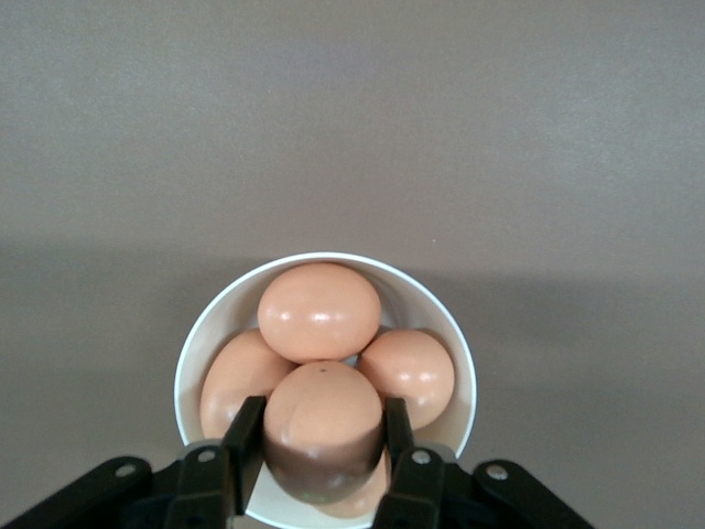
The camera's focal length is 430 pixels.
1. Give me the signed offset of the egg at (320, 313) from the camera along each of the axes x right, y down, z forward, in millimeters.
(-13, 18, 161)
